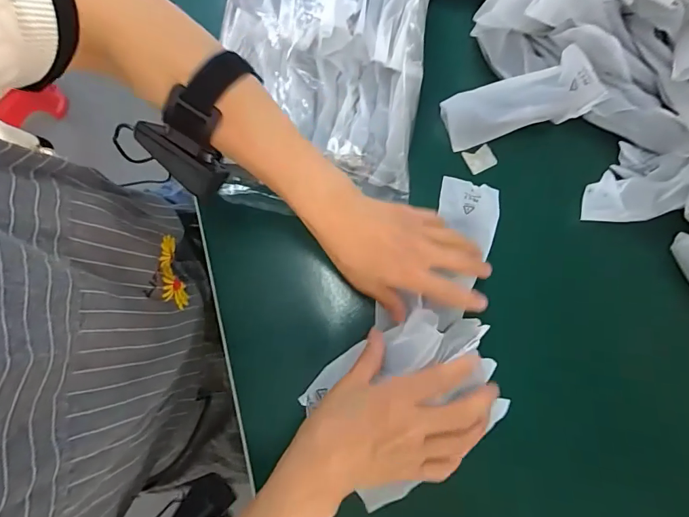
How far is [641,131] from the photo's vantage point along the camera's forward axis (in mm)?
401

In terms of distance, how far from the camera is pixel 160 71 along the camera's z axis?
25.6 centimetres

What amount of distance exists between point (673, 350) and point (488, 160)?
37.1 centimetres

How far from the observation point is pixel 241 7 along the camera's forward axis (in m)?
0.382

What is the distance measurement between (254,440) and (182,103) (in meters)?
0.348

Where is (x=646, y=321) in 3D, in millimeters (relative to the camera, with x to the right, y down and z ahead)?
(411, 85, 542)

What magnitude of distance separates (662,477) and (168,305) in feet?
1.896

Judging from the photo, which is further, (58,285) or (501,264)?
(501,264)

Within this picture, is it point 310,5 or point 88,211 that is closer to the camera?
point 88,211

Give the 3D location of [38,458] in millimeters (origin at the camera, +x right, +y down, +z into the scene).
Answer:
(-147, 96, 203)

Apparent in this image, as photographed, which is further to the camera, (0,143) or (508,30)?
(508,30)

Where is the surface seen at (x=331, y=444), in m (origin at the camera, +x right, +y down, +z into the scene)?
(-0.009, 0.124, 0.277)

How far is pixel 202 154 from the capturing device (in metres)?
0.304

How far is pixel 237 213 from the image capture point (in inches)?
18.47

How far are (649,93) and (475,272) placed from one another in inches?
10.41

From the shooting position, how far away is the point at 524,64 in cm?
41.3

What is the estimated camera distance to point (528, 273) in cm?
59.4

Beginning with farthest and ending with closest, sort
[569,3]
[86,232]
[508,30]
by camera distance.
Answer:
[508,30] → [569,3] → [86,232]

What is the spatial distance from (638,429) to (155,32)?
0.661 m

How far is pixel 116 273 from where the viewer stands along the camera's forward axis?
0.276 m

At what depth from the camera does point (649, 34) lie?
386 mm

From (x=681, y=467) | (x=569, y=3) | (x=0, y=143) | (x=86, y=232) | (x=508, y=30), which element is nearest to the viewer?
(x=0, y=143)

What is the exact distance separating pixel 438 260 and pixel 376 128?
0.501ft
